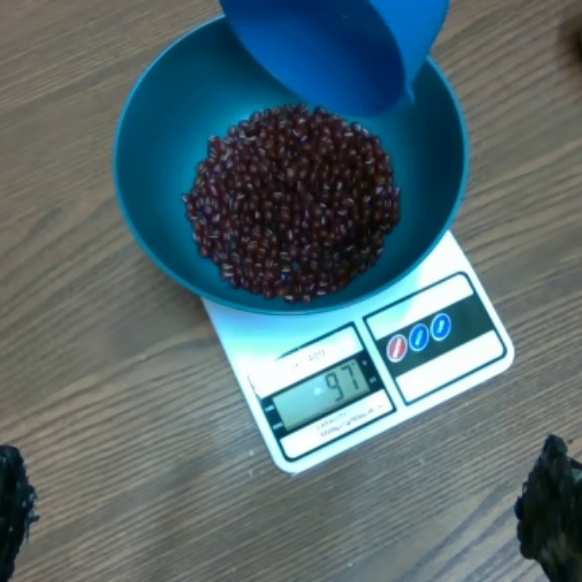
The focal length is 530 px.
For alignment with the blue bowl at pixel <204, 86>, how should the TCP move across and up or down in its own frame? [mm]
=> left by 46mm / up by 46mm
What's the lateral misalignment of the white scale at pixel <343, 371> relative to the jaws? [mm]
=> right by 33mm
